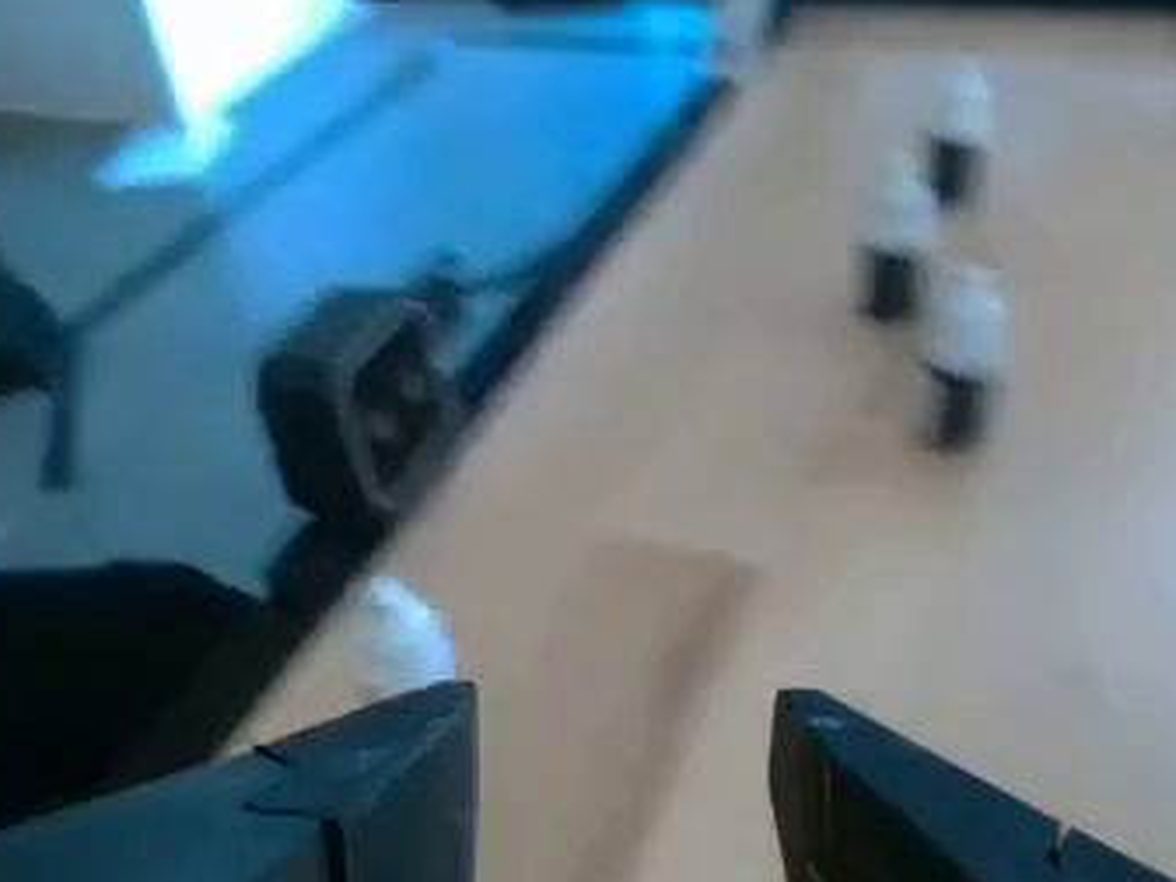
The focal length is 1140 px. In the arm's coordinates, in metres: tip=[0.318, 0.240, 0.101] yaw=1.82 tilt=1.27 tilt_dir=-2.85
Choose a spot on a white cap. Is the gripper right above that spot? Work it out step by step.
White cap: pixel (967, 327)
Going straight down, the gripper lands: below the picture
Error right in the picture ≈ 0.091 m
Error up in the picture ≈ 0.187 m
Picture right, in the arm's axes = (cos(yaw), sin(yaw)) = (cos(1.82), sin(1.82)) = (-0.247, 0.969)
Picture up, in the arm's axes = (-sin(yaw), cos(yaw)) = (-0.969, -0.247)
Move = error right * picture right + error up * picture up = 0.091 * (-0.247, 0.969) + 0.187 * (-0.969, -0.247) = (-0.204, 0.042) m
Target = tip + move = (0.318, 0.240) + (-0.204, 0.042) = (0.114, 0.282) m
Length of the move = sqrt((-0.204)^2 + 0.042^2) = 0.208 m
Lined up (within 0.02 m)? 0.208 >= 0.02, so no
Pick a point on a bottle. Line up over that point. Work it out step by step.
Bottle: pixel (904, 236)
Going straight down, the gripper lands: below the picture
Error right in the picture ≈ 0.090 m
Error up in the picture ≈ 0.249 m
Picture right, in the arm's axes = (cos(yaw), sin(yaw)) = (cos(1.82), sin(1.82)) = (-0.247, 0.969)
Picture up, in the arm's axes = (-sin(yaw), cos(yaw)) = (-0.969, -0.247)
Move = error right * picture right + error up * picture up = 0.090 * (-0.247, 0.969) + 0.249 * (-0.969, -0.247) = (-0.264, 0.026) m
Target = tip + move = (0.318, 0.240) + (-0.264, 0.026) = (0.054, 0.266) m
Length of the move = sqrt((-0.264)^2 + 0.026^2) = 0.265 m
Lined up before moving (within 0.02 m)? 0.265 >= 0.02, so no
